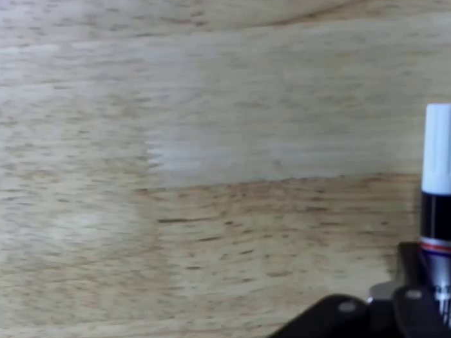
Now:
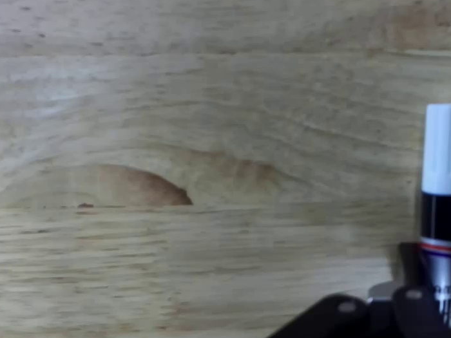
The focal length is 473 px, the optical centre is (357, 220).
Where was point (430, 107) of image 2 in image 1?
moved
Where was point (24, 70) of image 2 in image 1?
hidden
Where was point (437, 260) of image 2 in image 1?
moved
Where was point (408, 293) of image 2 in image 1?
on the gripper
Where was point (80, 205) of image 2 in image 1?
out of view
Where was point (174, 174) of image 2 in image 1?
out of view
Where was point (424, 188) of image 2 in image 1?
moved
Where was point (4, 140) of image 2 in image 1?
out of view
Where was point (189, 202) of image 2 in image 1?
out of view
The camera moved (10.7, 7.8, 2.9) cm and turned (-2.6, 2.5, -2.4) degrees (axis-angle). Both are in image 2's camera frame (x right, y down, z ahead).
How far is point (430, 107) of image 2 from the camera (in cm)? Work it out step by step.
Same point in image 1: it moved, so can't triangulate
Depth by eye: about 15.5 cm
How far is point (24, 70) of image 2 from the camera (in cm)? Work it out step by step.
Same point in image 1: hidden, so can't triangulate
Depth by eye: about 15.4 cm
